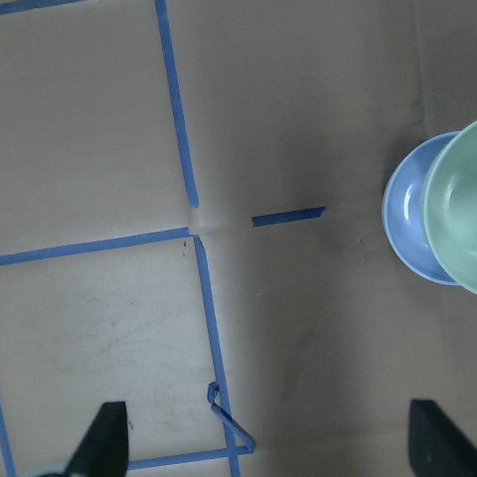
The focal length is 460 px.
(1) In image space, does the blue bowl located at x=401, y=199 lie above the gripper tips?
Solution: yes
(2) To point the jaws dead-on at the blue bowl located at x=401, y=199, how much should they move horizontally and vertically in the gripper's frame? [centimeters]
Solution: 15 to the right, 7 up
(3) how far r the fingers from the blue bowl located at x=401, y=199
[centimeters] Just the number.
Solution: 33
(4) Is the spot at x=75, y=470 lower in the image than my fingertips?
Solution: yes
